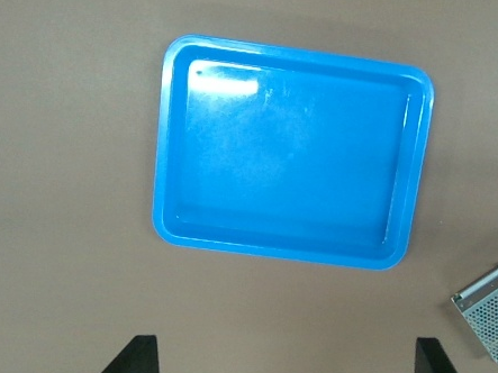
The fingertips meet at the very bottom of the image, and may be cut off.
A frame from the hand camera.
In gripper-forward terms, how far away is the blue tray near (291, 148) from the tips in centimetres? Format: JSON
Answer: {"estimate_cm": 42.2}
Which vertical adjustment, up or down in the camera picture, aims the jaws straight at the blue tray? Format: JSON
Answer: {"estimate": "up"}
